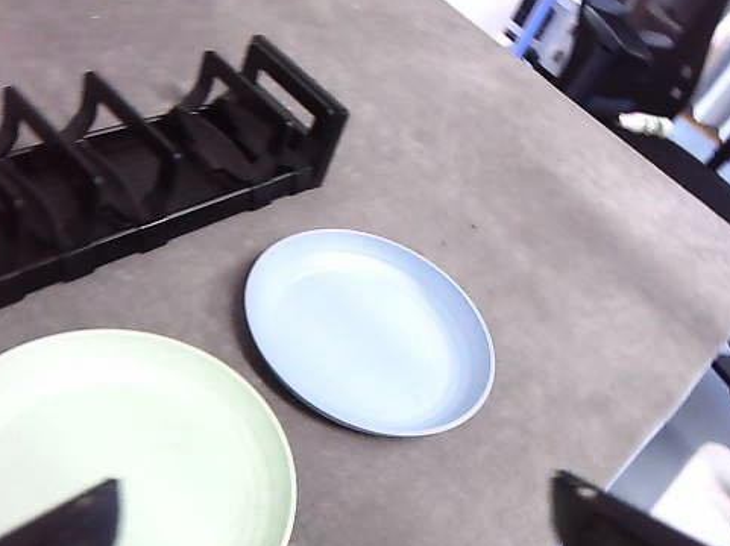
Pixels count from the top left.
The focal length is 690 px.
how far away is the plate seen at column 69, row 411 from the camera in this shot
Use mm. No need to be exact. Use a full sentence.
In camera coordinates, the plate seen at column 69, row 411 has a depth of 411 mm.

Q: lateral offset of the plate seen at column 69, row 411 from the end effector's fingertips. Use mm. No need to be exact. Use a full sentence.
Relative to the jaws, the side-to-side position of the plate seen at column 69, row 411 is 160 mm to the left.

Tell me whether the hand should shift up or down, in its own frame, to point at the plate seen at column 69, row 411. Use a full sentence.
For pointing at the plate seen at column 69, row 411, the required vertical shift in the tool frame is down.

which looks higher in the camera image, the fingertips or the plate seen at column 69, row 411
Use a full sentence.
The plate seen at column 69, row 411 is higher in the camera image.

